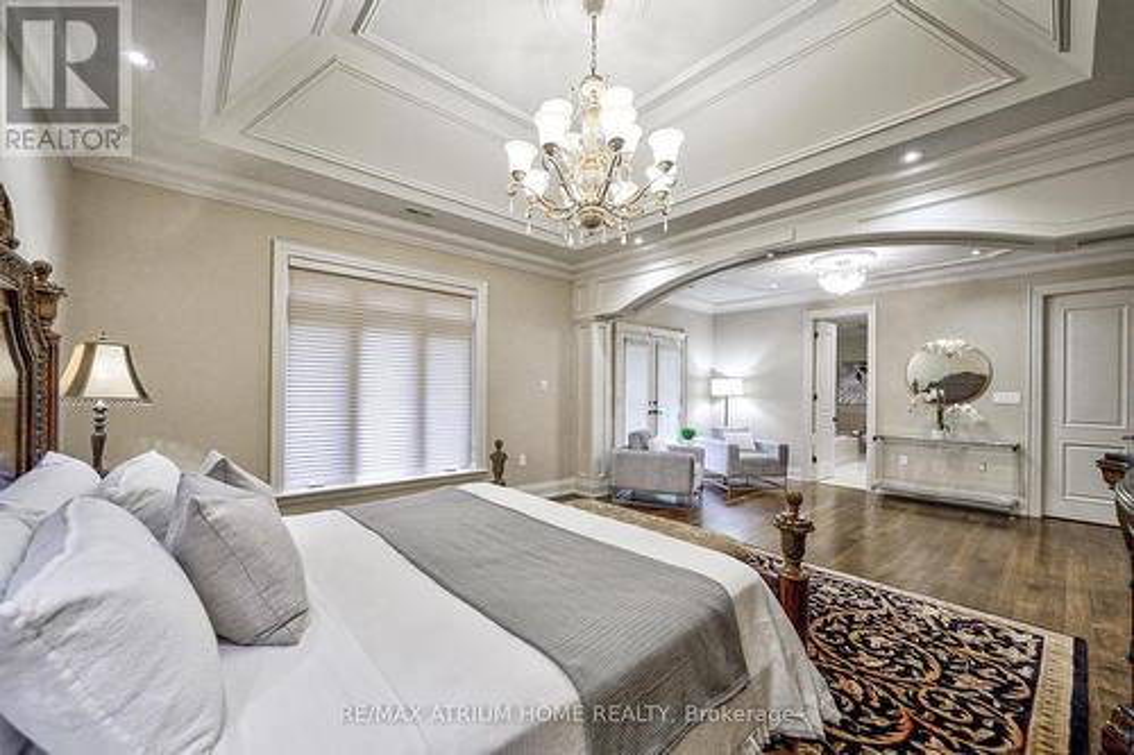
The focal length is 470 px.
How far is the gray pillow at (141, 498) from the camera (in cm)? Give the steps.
Opposite edges: (103, 478), (168, 529)
Real size ≈ 23.4 cm
Apparent size = √((168 - 103)² + (529 - 478)²) = 83 px
Depth = focal length × real size / apparent size = 470 × 23.4 / 83 = 132.5 cm
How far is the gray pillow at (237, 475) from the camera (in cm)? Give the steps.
Opposite edges: (204, 458), (277, 500)
Real size ≈ 28.4 cm
Apparent size = √((277 - 204)² + (500 - 458)²) = 84 px
Depth = focal length × real size / apparent size = 470 × 28.4 / 84 = 158.9 cm
